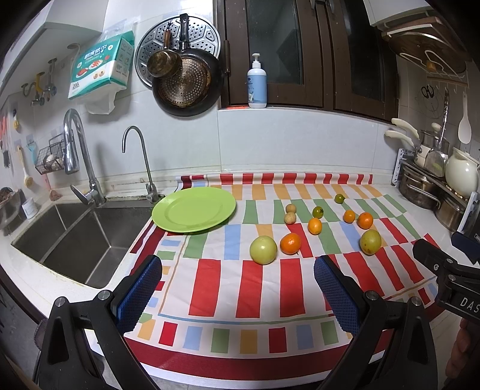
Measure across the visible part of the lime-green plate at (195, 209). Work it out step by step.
Actual size ≈ 21.9 cm
Edge pixels: (152, 219), (235, 200)
Apparent size = √((235 − 152)² + (219 − 200)²) = 85 px
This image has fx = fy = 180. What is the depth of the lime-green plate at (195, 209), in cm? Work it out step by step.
Depth = focal length × actual size ÷ apparent size = 180 × 21.9 ÷ 85 = 46.4 cm
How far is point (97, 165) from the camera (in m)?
0.610
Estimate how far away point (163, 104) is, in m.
0.481
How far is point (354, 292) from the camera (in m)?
0.066
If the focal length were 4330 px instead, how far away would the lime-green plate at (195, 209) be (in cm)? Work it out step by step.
Depth = focal length × actual size ÷ apparent size = 4330 × 21.9 ÷ 85 = 1115.6 cm
